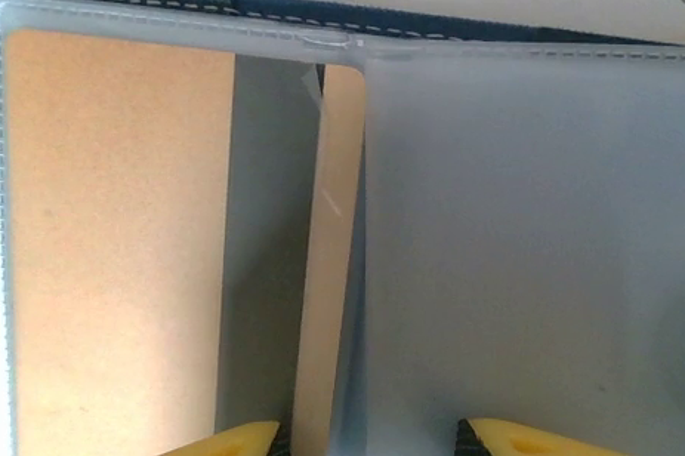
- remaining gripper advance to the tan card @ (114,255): 1.1cm
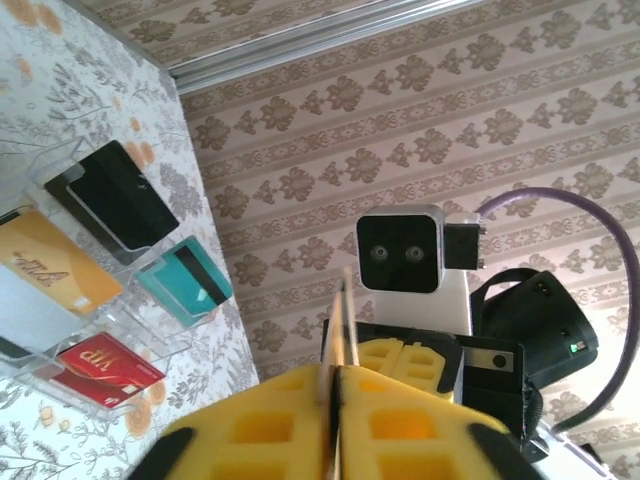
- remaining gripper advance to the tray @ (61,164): 16.3cm
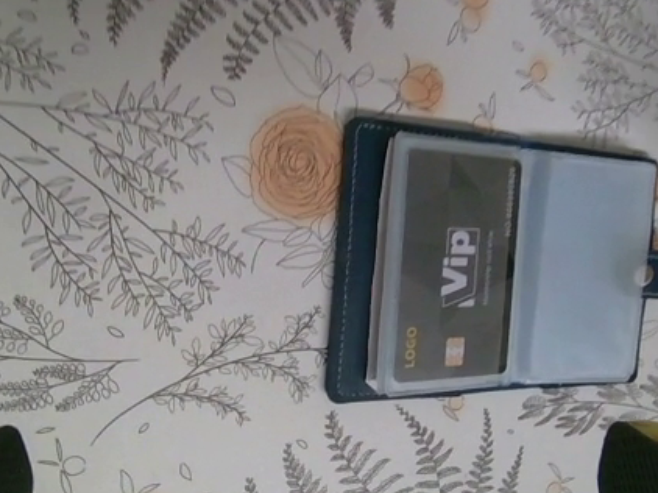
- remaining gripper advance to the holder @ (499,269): 13.8cm
